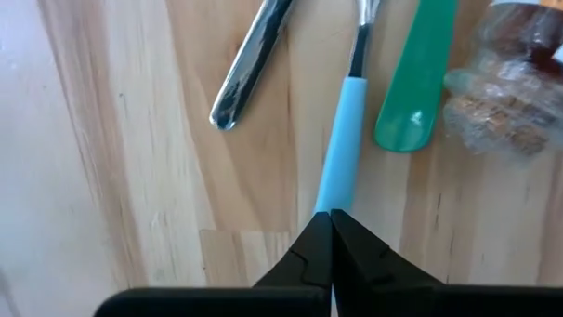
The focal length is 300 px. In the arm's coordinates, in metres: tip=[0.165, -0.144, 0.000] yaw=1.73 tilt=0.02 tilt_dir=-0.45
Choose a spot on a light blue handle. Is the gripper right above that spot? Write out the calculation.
Light blue handle: at (339, 172)
Spot straight below the gripper: (324, 203)
Offset right in the image ≈ 0.004 m
Offset up in the image ≈ 0.017 m
Image right, in the arm's axes = (cos(yaw), sin(yaw)) = (cos(1.73), sin(1.73)) = (-0.159, 0.987)
Image up, in the arm's axes = (-sin(yaw), cos(yaw)) = (-0.987, -0.159)
Move = offset right × image right + offset up × image up = 0.004 × (-0.159, 0.987) + 0.017 × (-0.987, -0.159) = (-0.017, 0.001) m
New position = tip + move = (0.165, -0.144) + (-0.017, 0.001) = (0.148, -0.143) m
Length of the move = √((-0.017)² + 0.001²) = 0.017 m
Lined up (within 0.02 m)? 0.017 < 0.02, so yes
